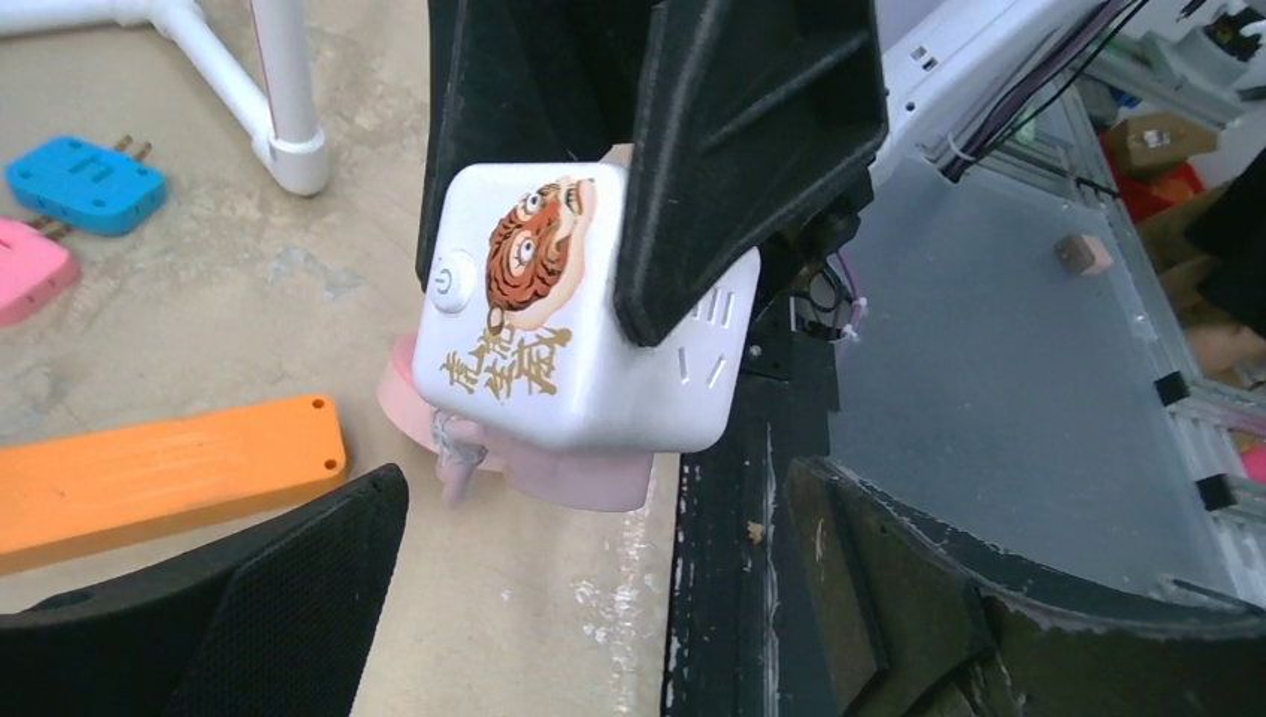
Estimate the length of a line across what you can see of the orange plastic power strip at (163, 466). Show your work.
Physical size ≈ 5.5 cm
Edges: (155, 423), (177, 533)
Apparent size = √((177 − 155)² + (533 − 423)²) = 112 px
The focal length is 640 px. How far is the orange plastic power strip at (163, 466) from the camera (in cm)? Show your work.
Distance from the camera = focal length × physical size ÷ apparent size = 640 × 5.5 ÷ 112 = 31.4 cm
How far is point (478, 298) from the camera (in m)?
0.132
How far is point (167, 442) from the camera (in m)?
0.309
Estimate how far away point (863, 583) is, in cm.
11.7
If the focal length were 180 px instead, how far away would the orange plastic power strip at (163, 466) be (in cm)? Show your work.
Distance from the camera = focal length × physical size ÷ apparent size = 180 × 5.5 ÷ 112 = 8.8 cm
